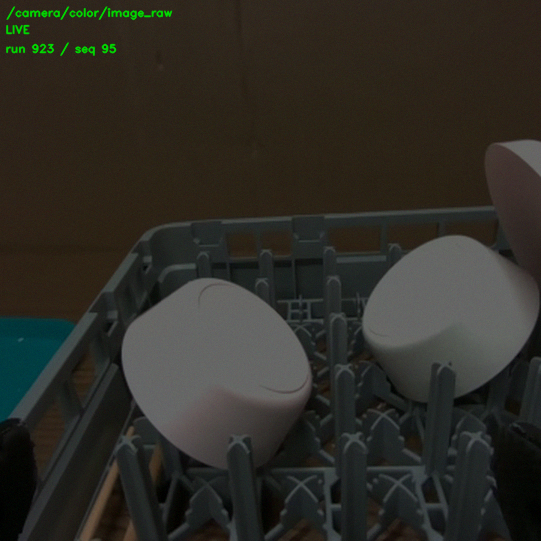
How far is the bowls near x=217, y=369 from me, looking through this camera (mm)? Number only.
245
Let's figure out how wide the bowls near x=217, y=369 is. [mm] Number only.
104
